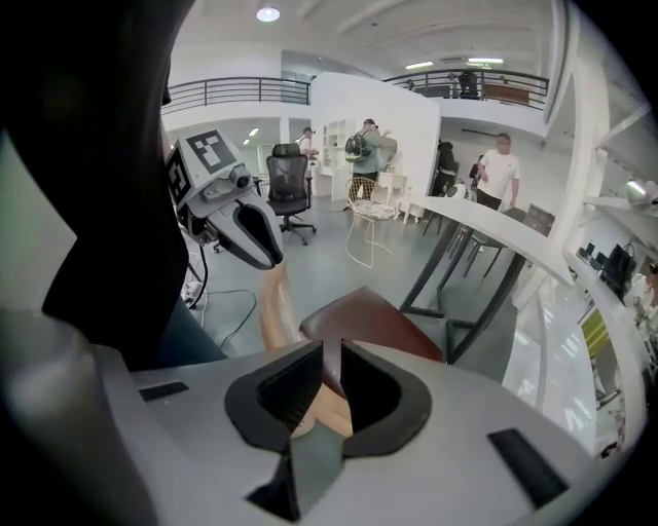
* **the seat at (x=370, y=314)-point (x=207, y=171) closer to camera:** Point (x=207, y=171)
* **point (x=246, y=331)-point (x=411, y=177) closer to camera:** Point (x=246, y=331)
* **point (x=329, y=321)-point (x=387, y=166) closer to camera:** Point (x=329, y=321)
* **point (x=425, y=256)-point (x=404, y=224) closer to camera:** Point (x=425, y=256)
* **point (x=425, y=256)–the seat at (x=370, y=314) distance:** 1.5 m
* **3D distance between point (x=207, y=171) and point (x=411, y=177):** 3.0 m
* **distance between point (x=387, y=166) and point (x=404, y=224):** 1.1 m
